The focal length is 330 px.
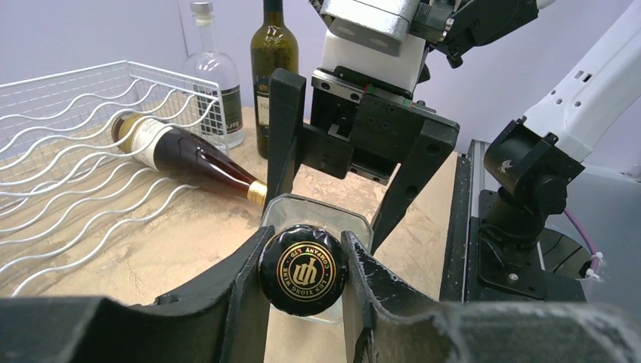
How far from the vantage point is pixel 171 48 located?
2.664ft

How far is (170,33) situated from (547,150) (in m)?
0.833

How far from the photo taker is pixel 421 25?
15.5 centimetres

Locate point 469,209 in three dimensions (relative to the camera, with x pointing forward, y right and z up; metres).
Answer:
(0.496, 0.220, -0.041)

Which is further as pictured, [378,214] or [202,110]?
[202,110]

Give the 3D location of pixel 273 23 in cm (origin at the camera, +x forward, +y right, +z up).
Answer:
(47.8, -7.6, 23.5)

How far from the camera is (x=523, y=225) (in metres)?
0.393

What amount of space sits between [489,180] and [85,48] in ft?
2.609

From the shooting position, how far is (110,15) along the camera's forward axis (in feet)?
2.136

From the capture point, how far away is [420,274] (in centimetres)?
38.5

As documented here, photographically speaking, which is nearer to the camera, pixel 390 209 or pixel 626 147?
pixel 390 209

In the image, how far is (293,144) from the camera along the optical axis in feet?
0.711

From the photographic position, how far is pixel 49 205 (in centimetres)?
42.9

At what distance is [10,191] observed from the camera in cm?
46.2

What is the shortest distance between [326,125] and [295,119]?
0.126 ft

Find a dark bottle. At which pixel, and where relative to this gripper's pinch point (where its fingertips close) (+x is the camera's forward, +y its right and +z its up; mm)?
[181,155], offset (312, -195, 63)

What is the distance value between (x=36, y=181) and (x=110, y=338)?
0.608m

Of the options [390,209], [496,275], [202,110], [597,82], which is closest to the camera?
[390,209]

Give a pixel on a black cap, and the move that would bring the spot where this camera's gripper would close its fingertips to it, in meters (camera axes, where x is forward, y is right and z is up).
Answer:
(302, 271), offset (-0.054, 0.001, -0.001)
